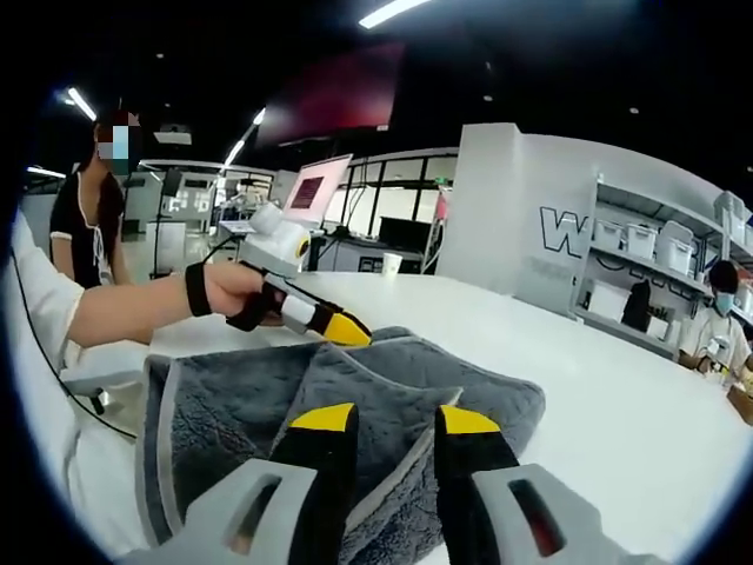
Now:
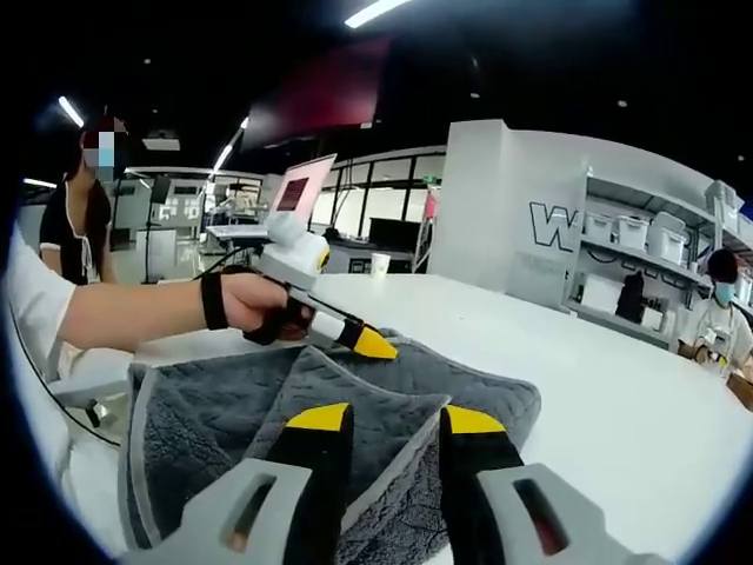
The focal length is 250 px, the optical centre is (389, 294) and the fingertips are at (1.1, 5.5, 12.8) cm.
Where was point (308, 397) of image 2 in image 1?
[331, 390]
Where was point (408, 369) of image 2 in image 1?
[421, 366]
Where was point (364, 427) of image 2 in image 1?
[384, 419]
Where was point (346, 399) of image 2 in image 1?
[361, 395]
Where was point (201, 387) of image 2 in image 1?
[220, 380]
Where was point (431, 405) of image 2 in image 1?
[444, 399]
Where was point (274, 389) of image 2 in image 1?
[294, 382]
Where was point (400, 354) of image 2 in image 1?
[412, 352]
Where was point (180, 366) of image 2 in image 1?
[197, 358]
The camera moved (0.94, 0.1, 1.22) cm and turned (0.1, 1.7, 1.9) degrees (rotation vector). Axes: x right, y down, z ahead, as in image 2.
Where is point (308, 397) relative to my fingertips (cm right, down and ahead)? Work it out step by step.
Match in image 1: (331, 390)
Lens distortion: too large to triangulate
Estimated depth ≈ 16.4 cm
Right of the camera ≈ -5.9 cm
Down from the camera ≈ 7.5 cm
From the fingertips = (right, down, depth) − fingertips = (-5.9, 7.5, 16.4) − (1.1, 5.5, 12.8) = (-7.0, 2.0, 3.6) cm
Between the fingers? no
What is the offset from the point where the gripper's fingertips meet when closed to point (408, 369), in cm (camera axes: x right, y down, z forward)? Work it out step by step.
Match in image 1: (421, 366)
Lens distortion: small
Without the rotation = (421, 366) rotated by (-0.1, -1.7, -1.9) degrees = (416, 365)
Disparity in x = 416 − 408 = 8 px, too small to triangulate
Estimated depth ≈ 25.4 cm
Right of the camera ≈ 2.0 cm
Down from the camera ≈ 7.9 cm
From the fingertips = (right, down, depth) − fingertips = (2.0, 7.9, 25.4) − (1.1, 5.5, 12.8) = (0.9, 2.4, 12.6) cm
Between the fingers? no
